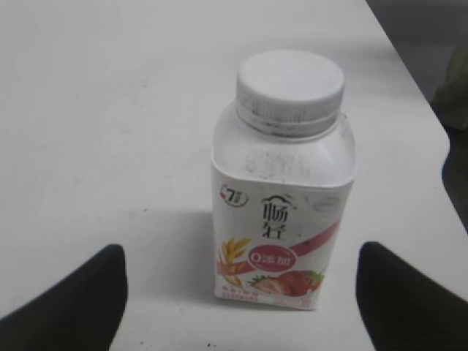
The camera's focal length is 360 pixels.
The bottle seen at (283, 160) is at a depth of 127 mm.
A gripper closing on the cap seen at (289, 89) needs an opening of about 37 mm.
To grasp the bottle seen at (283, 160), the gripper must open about 51 mm.
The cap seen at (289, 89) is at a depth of 121 mm.
